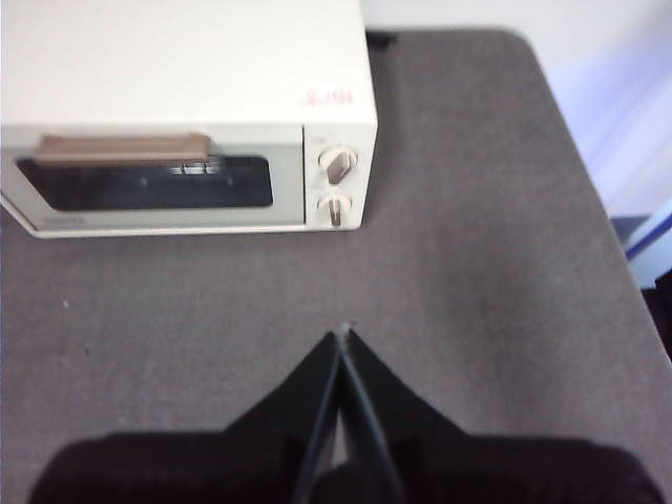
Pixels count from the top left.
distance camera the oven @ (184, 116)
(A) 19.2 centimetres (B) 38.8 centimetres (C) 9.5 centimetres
(B)
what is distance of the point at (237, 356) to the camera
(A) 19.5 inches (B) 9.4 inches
(A)
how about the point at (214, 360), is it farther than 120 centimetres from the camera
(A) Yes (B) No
(B)
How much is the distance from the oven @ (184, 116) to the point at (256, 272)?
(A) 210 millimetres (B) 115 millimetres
(A)
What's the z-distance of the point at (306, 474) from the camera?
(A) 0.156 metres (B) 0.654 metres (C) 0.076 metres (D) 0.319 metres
(C)
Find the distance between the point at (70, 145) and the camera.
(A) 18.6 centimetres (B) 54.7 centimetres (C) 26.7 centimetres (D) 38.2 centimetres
(D)
